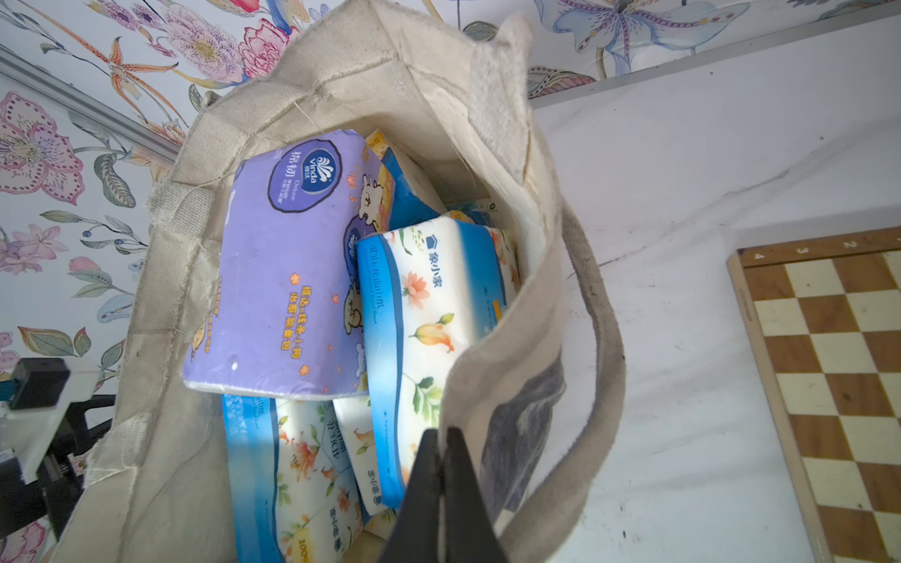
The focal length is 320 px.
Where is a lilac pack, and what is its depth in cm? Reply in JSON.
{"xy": [277, 343], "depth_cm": 15.3}
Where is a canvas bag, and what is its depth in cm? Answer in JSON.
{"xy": [380, 67], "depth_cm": 16.8}
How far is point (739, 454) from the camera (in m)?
0.253
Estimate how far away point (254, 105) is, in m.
0.193
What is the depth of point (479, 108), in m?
0.133
